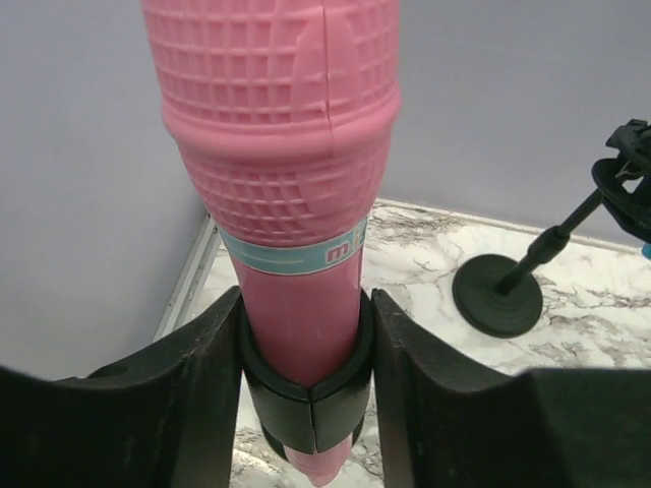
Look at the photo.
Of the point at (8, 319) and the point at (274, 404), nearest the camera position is the point at (274, 404).
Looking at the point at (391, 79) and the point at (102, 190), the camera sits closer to the point at (391, 79).
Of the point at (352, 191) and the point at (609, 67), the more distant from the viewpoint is the point at (609, 67).
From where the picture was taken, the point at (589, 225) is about 0.538 m away.
